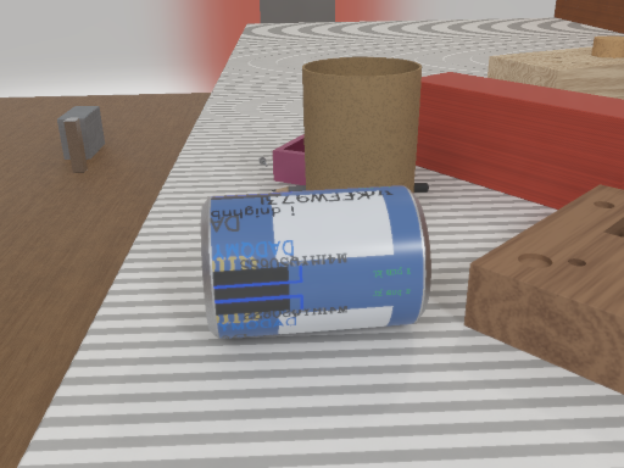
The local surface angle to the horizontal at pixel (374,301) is 80°.
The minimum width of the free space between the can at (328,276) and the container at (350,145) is 6 cm.
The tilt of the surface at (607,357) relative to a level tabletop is 90°.
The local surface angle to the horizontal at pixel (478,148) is 90°.
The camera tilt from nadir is 66°.
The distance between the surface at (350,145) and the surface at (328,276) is 14 cm.
